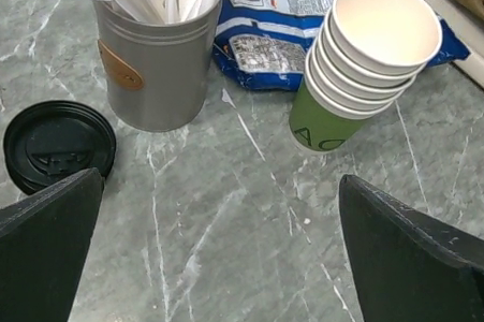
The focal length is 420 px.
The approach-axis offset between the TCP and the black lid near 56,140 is 6.1in.
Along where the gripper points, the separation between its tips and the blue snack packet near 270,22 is 13.0in.
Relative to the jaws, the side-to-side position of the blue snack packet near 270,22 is 1.7in to the right.
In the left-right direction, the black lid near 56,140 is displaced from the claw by 6.2in to the left.
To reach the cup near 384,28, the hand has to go right.
